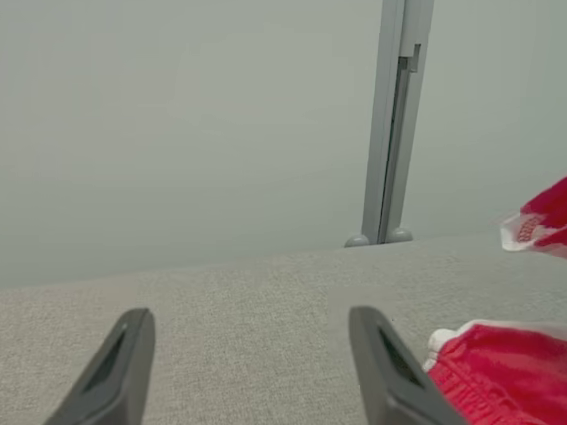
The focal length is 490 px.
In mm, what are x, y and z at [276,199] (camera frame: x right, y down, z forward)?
(-10, -17, 708)

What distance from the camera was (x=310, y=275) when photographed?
0.388m

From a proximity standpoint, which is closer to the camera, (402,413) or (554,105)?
(402,413)

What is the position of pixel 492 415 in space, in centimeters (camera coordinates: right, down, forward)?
(8.4, 8.1, 18.8)

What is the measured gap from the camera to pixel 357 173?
2.367 ft

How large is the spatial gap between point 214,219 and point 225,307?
36.7cm

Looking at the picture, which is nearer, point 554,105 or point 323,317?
point 323,317

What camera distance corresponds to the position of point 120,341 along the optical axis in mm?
89

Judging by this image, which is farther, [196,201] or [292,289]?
[196,201]

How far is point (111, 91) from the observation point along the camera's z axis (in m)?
0.609

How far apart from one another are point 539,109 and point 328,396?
2.159 feet

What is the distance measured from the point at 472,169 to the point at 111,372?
0.761m

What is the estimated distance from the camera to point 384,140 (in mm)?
716

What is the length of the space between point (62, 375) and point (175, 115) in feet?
1.397

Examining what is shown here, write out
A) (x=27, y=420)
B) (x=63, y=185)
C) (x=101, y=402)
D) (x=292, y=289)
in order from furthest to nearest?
(x=63, y=185) > (x=292, y=289) > (x=27, y=420) > (x=101, y=402)

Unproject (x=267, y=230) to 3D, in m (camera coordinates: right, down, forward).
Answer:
(-0.024, 0.028, 0.723)

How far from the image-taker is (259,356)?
0.924ft

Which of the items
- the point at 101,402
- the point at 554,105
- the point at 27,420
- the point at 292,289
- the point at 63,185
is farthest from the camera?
the point at 554,105

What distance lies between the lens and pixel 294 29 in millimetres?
632

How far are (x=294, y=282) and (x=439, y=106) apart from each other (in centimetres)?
44.9

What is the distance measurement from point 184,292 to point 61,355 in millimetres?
104

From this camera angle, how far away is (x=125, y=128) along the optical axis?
2.059 ft

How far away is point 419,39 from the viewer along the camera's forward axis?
0.679 meters
